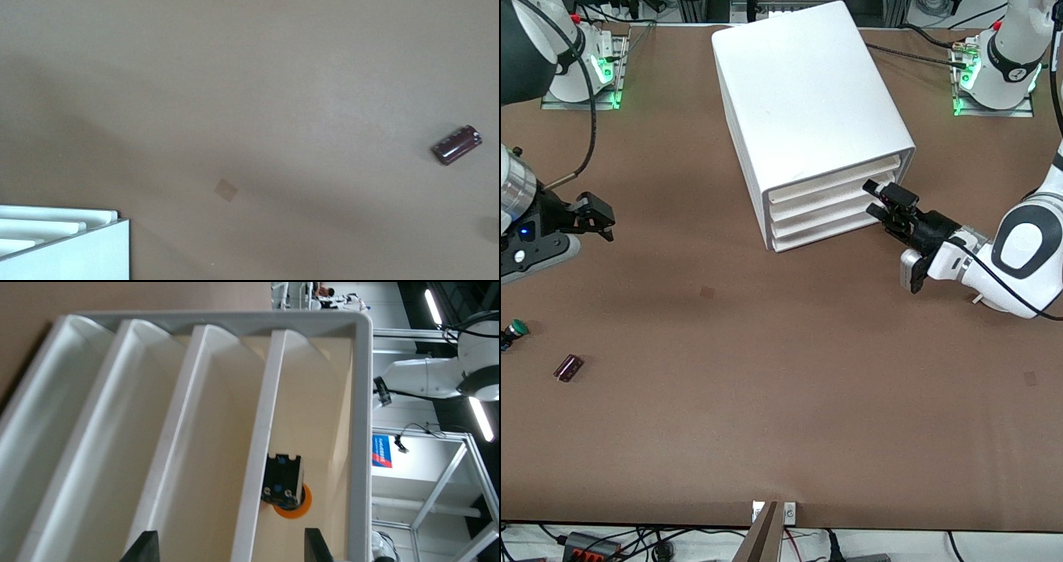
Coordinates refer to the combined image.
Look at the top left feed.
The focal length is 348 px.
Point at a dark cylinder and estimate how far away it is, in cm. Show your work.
Position in the image: (457, 144)
Edges: (449, 133), (463, 154)
Size in pixels = sqrt((463 - 449)**2 + (154 - 133)**2) = 25 px
Physical size ~ 3.1 cm
Depth = focal length * physical size / size in pixels = 348 * 3.1 / 25 = 43.2 cm
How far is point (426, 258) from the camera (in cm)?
48.1
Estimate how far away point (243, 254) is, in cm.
51.9
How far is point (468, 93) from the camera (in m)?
0.448
